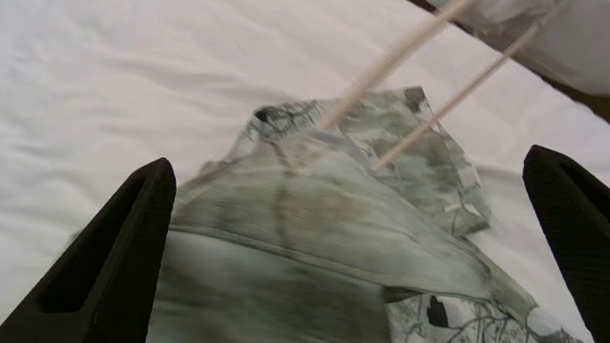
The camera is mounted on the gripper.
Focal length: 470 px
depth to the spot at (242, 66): 47.0 cm
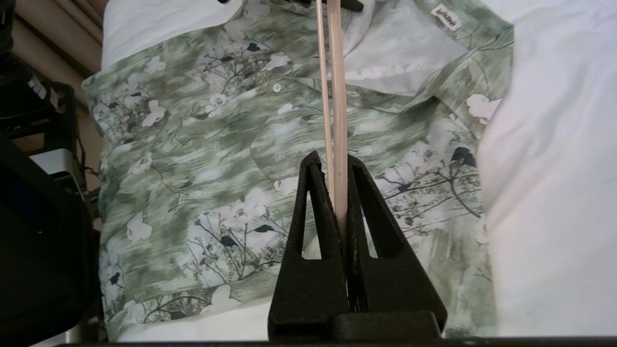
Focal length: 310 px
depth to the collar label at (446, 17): 39.1 cm
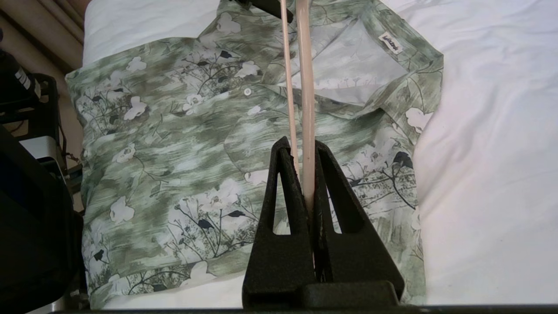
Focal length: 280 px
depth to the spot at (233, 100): 45.2 cm
